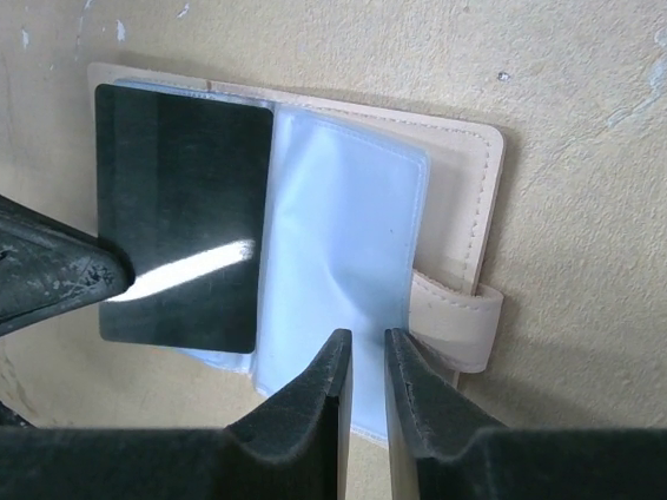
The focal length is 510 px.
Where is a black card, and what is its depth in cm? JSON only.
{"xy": [182, 145], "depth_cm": 16.7}
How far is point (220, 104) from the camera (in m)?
0.160
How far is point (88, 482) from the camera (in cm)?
3.2
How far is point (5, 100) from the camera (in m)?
0.249
